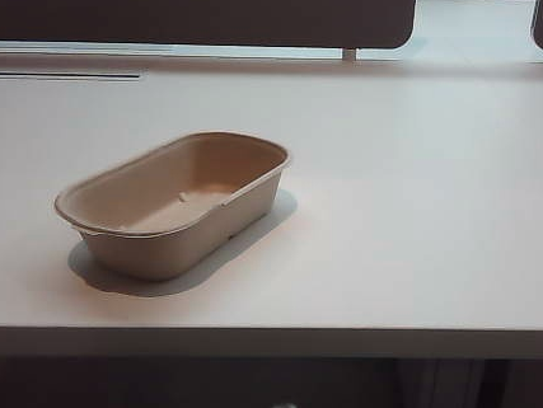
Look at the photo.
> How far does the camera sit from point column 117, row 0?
I'd estimate 938 millimetres.
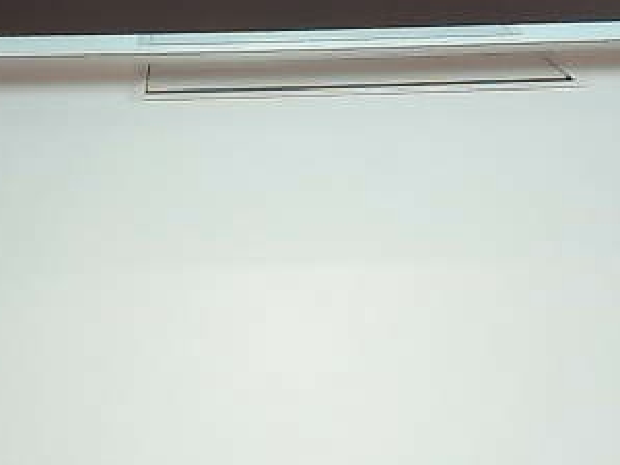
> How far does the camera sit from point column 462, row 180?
I'd estimate 625 millimetres.
